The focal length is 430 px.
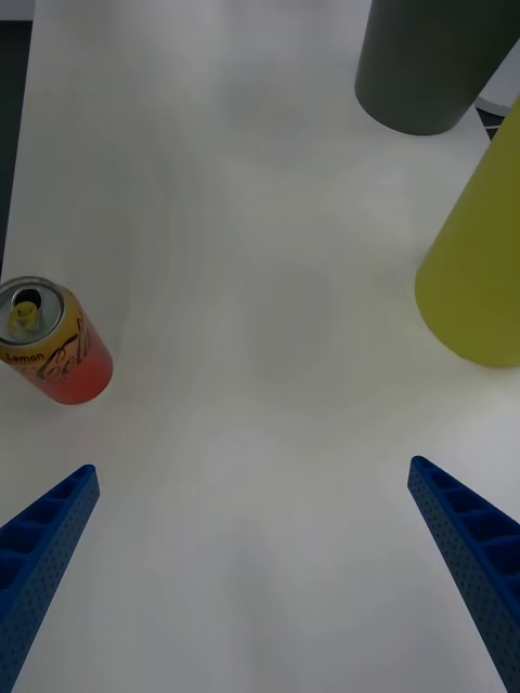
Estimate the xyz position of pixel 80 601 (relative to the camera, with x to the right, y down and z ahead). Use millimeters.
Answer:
(-132, 190, 318)

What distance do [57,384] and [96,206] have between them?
9.31 inches

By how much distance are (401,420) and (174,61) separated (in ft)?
1.839

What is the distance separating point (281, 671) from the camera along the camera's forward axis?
313 millimetres

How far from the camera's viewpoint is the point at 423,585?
0.345 meters

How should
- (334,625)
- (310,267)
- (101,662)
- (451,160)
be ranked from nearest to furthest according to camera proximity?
(101,662)
(334,625)
(310,267)
(451,160)

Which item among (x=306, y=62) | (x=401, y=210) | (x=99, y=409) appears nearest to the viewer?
(x=99, y=409)

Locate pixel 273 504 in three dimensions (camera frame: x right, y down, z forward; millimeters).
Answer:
(15, 131, 362)

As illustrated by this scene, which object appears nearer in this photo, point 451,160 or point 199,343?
point 199,343

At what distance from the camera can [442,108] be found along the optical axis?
0.521 meters

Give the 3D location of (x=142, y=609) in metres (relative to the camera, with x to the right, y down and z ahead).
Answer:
(-0.086, 0.197, 0.320)

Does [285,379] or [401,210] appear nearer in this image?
[285,379]

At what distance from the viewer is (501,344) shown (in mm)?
386

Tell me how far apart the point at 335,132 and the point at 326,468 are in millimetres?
433

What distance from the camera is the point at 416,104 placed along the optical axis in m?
0.520

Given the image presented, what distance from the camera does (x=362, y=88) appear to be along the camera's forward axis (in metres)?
0.565

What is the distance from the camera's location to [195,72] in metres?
0.579

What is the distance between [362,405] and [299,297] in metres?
0.129

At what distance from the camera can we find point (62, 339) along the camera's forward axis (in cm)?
28.7

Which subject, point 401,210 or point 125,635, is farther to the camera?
point 401,210

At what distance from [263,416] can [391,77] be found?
1.437 ft

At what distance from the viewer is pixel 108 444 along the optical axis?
1.202ft

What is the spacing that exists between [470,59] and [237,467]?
0.496 m
